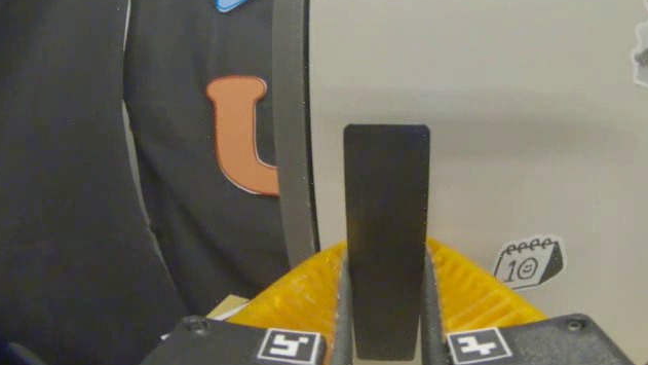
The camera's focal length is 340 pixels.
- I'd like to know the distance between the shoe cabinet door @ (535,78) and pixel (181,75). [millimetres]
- about 812 mm
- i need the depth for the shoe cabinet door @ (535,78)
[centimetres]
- about 12.2 cm
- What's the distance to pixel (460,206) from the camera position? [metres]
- about 0.146 m
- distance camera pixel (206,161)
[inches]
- about 30.6 in
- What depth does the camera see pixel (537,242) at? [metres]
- about 0.146 m
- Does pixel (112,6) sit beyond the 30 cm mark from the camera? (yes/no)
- yes
